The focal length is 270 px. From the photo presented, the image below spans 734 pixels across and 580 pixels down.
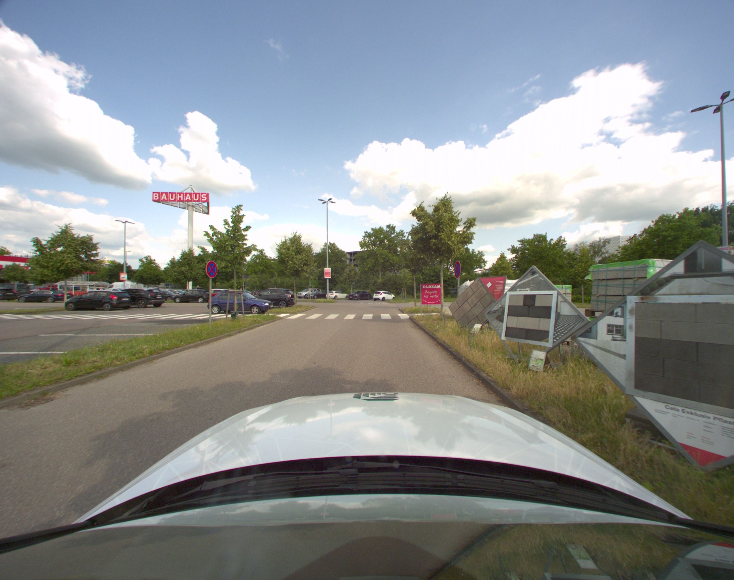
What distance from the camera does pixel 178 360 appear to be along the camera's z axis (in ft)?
19.5

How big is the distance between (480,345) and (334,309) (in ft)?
50.6

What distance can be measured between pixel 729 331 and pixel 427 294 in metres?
11.2

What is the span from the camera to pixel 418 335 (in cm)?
886

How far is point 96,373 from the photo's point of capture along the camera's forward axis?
4.80 metres

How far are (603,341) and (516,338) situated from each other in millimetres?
2098

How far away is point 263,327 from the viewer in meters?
11.0

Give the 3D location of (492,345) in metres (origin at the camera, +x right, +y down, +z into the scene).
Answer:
(2.60, 1.22, 5.93)

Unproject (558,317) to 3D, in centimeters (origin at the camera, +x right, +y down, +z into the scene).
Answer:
(299, 46, 439)

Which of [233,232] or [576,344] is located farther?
[233,232]

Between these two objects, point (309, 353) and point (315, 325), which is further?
point (315, 325)

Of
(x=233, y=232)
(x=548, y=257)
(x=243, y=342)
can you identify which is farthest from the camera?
(x=548, y=257)

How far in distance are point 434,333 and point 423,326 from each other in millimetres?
1683

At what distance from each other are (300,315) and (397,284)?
34462mm

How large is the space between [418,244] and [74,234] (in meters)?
26.0

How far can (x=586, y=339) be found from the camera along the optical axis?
293 cm

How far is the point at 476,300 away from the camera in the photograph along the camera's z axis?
304 inches

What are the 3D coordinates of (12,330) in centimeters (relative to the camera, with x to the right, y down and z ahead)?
(-1354, 155, 1033)

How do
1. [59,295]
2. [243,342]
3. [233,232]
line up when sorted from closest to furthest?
[243,342] < [233,232] < [59,295]

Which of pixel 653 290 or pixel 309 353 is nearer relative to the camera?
pixel 653 290

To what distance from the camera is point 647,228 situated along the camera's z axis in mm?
35324

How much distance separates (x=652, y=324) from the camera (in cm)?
250

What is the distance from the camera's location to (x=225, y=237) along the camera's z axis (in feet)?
33.7
